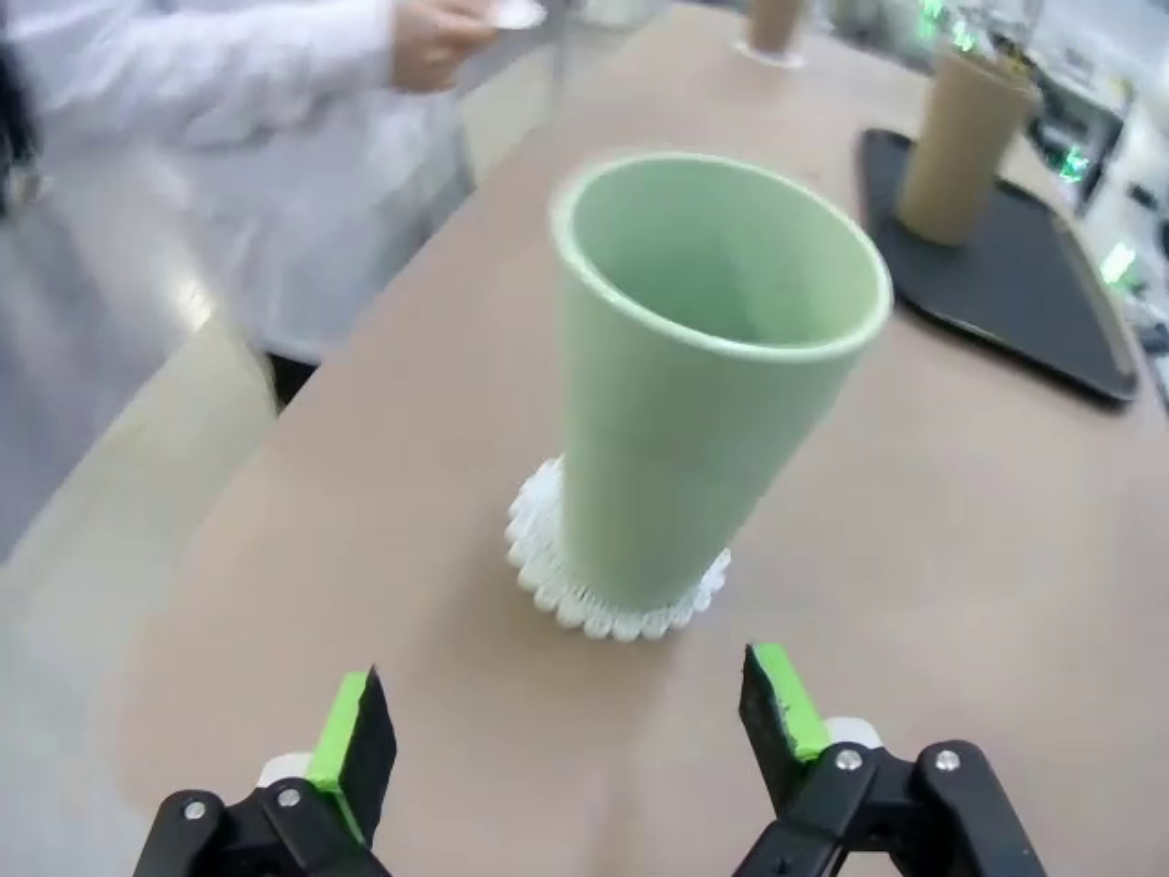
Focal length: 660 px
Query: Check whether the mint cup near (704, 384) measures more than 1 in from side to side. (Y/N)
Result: Y
